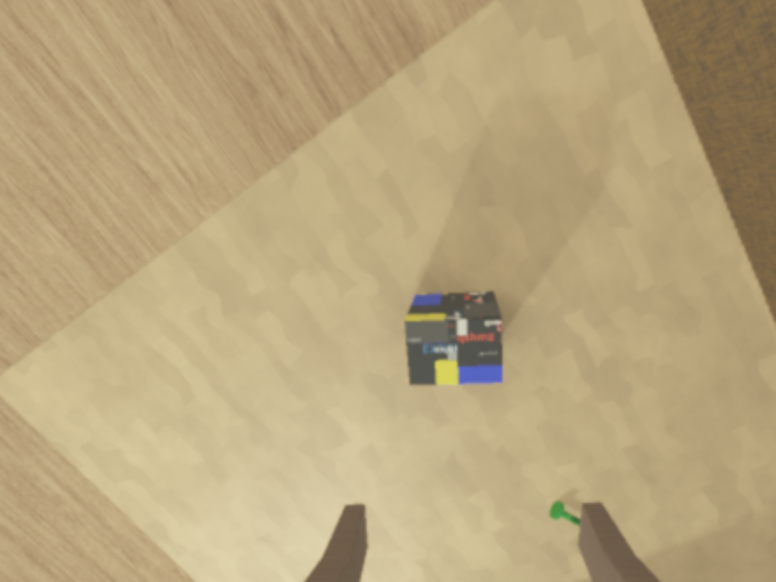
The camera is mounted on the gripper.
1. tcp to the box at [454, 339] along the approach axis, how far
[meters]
Approximately 0.181 metres.
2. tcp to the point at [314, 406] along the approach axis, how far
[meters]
Approximately 0.276 metres.
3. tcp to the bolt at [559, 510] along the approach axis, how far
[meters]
Approximately 0.255 metres.
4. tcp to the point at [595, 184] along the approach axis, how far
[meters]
Approximately 0.260 metres.
